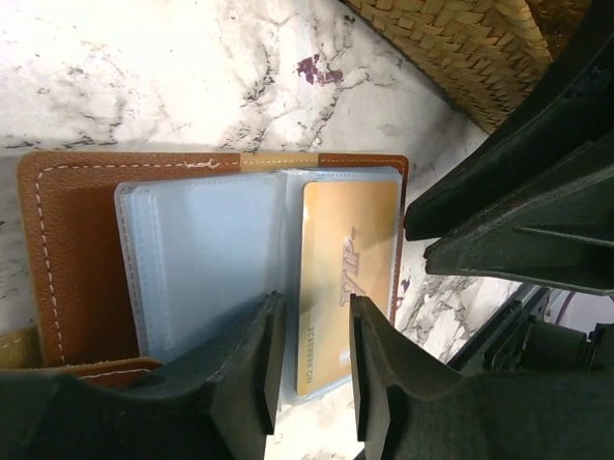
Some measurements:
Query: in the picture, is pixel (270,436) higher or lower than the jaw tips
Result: lower
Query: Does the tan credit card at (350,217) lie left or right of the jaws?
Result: right
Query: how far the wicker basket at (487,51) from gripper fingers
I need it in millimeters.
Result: 126 millimeters
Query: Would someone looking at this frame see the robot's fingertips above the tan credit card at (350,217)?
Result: no
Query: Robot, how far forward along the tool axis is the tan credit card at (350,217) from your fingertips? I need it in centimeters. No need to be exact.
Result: 3 centimeters
